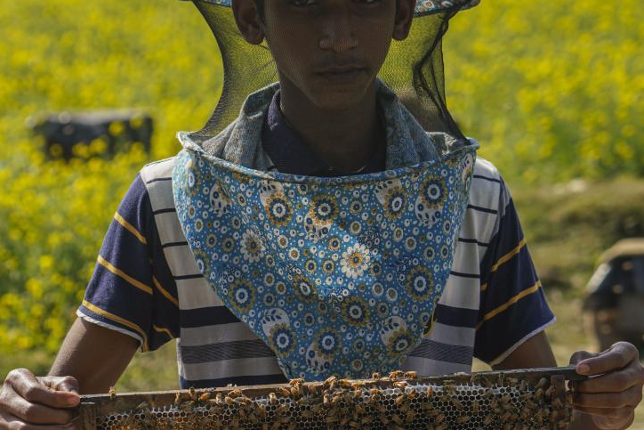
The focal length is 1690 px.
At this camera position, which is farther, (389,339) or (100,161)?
(100,161)

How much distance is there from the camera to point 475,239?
8.17 feet

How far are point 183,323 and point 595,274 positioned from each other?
7.43 metres

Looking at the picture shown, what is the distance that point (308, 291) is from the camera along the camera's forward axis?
235cm

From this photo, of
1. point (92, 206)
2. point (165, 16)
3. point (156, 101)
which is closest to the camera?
point (92, 206)

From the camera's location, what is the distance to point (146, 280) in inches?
96.2

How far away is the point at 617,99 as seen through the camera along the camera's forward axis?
15.0 m

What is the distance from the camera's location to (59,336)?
9542 mm

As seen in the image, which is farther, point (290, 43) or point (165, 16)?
point (165, 16)

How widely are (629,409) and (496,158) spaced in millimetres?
11971

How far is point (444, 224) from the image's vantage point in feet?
7.91

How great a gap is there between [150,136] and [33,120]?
1223 millimetres

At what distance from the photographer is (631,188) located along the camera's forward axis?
12347 mm

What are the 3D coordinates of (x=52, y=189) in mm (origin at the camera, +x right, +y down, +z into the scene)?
(-1848, -183, 11582)

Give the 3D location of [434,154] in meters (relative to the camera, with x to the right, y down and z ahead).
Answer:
(0.16, -0.09, 2.47)

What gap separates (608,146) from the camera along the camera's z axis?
47.4ft

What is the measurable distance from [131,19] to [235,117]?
19461 mm

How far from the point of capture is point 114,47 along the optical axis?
2012 cm

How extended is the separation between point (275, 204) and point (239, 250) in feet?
0.27

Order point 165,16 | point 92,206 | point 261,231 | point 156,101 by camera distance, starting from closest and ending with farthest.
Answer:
1. point 261,231
2. point 92,206
3. point 156,101
4. point 165,16

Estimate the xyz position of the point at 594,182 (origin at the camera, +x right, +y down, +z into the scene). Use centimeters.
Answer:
(218, -26, 1401)

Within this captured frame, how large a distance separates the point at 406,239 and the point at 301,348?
21 centimetres
